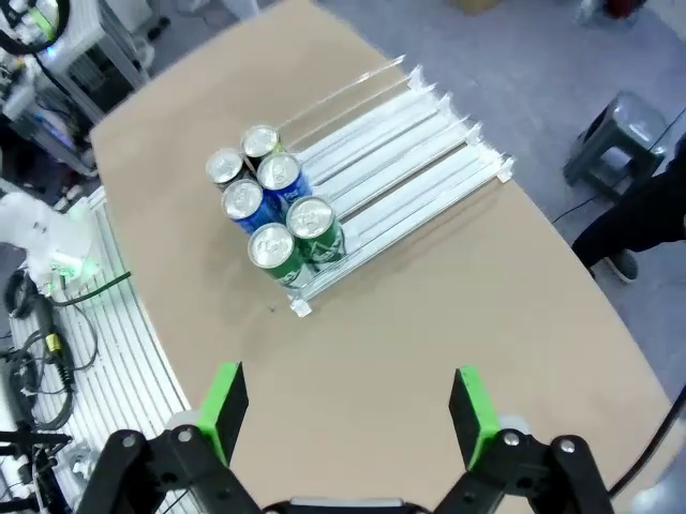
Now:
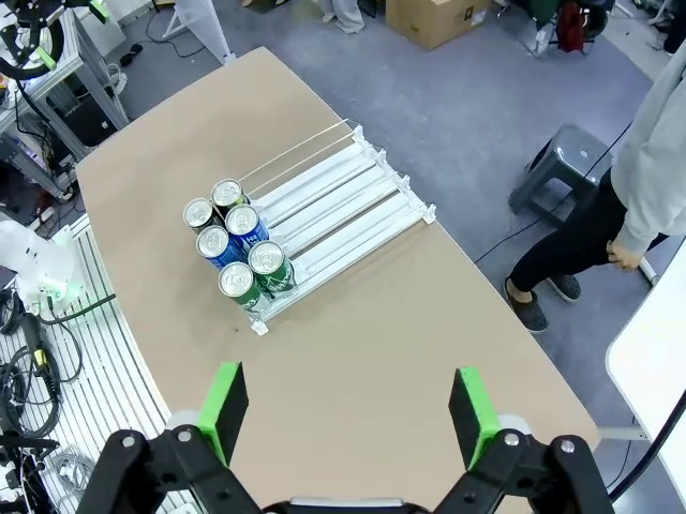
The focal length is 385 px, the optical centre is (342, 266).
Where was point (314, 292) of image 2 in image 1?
[368, 264]
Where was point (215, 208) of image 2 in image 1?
[246, 160]
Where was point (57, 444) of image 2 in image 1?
[69, 439]
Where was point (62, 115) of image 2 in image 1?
[88, 91]
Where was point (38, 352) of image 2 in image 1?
[50, 337]
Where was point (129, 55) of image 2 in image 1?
[157, 28]
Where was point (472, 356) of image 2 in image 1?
[558, 342]
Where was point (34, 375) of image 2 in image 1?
[47, 362]
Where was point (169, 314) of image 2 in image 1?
[192, 291]
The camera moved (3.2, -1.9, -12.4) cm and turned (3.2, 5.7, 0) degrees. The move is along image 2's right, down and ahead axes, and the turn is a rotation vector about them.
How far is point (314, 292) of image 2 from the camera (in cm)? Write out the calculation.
In image 1: (368, 264)
Lens distortion: small
With the camera's turn undone = (368, 264) rotated by (-3.2, -5.7, 0) degrees = (330, 286)
Shift in x = 330 - 314 = 16 px
Pixels from centre = 330 - 342 = -12 px
Depth = (focal length · move right - pixels from centre · move ahead) / shift = (385 · 3.2 - (-12) · (-12.4)) / 16 = (1232 - 148.8) / 16 = 1083.2 / 16 = 67.7 cm
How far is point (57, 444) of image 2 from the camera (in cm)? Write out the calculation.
In image 1: (69, 439)
Lens distortion: too large to triangulate
Estimated depth ≈ 65.3 cm
